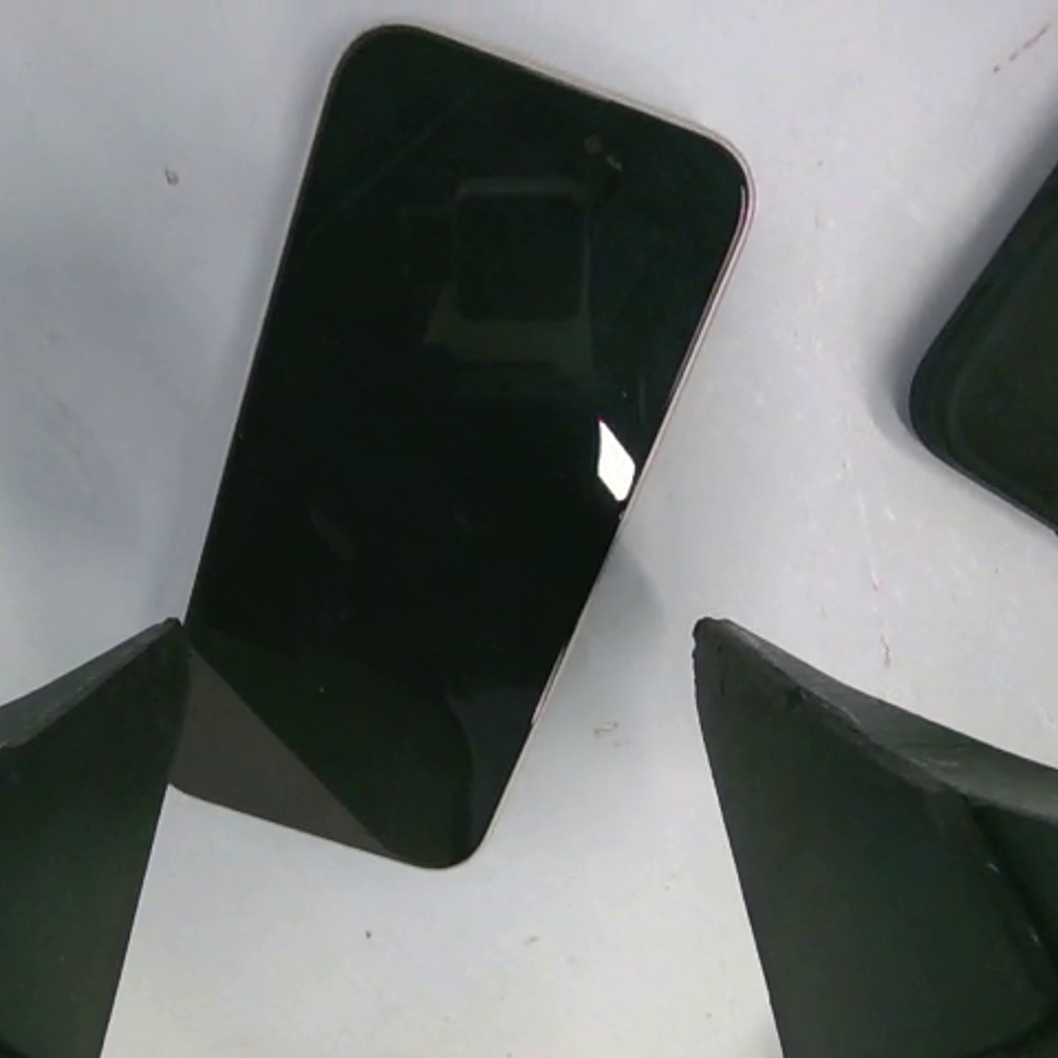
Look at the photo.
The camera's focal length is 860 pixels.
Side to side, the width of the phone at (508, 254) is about 7 centimetres.
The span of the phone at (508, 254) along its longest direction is 15 centimetres.
